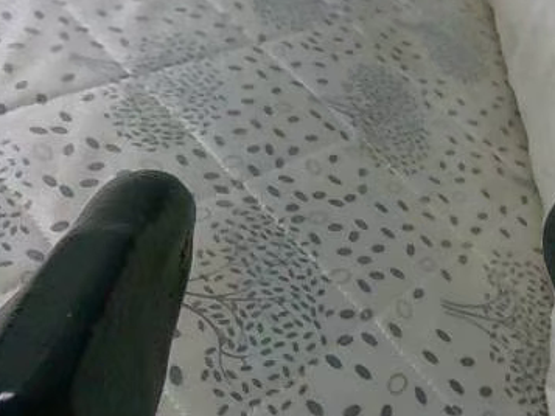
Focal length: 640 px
<question>In this image, is the spot at (307, 404) over 5 in away from the camera? True or false?</question>
<answer>true</answer>
<question>If I'm looking through this camera, how far away is the spot at (383, 373) (inches)? Tell me briefly.</question>
<answer>11.9 in from the camera.</answer>
<question>camera to the spot at (257, 402) distance pls
Measure in inches. Tell me briefly.</question>
<answer>Depth: 11.1 in.</answer>
<question>If I'm looking through this camera, how far away is the spot at (212, 362) (inches)? Tell me briefly.</question>
<answer>Looks like 11.3 in.</answer>
<question>What's the range from the camera to the spot at (462, 401) (inches)? Tell me briefly.</question>
<answer>Roughly 12.0 in.</answer>
<question>Give the depth of the spot at (283, 44) relative to the camera. Measure in inches. Tell me briefly.</question>
<answer>I'd estimate 18.0 in.</answer>
<question>what depth is the spot at (282, 323) at
Measure in inches. Tell me briefly.</question>
<answer>Maybe 12.0 in.</answer>
